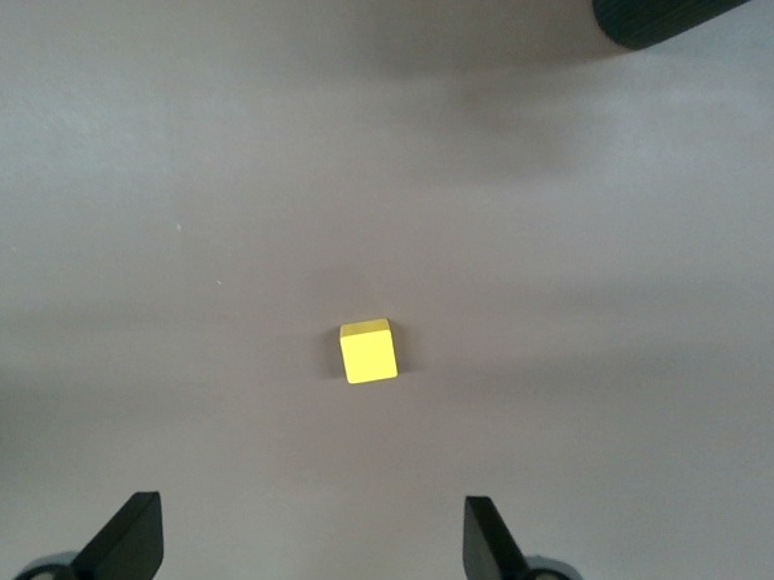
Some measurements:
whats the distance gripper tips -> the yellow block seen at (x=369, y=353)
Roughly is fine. 34 cm
